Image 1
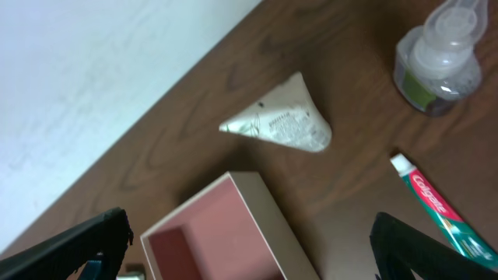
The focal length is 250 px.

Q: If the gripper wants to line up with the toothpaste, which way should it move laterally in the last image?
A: right
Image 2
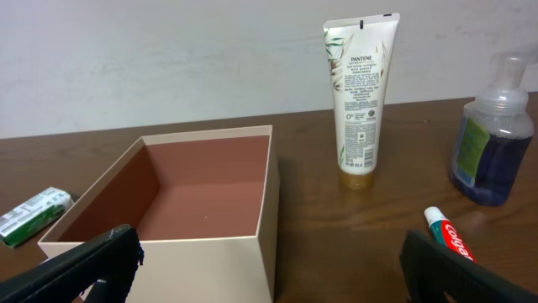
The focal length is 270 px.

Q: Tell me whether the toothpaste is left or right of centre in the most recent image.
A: right
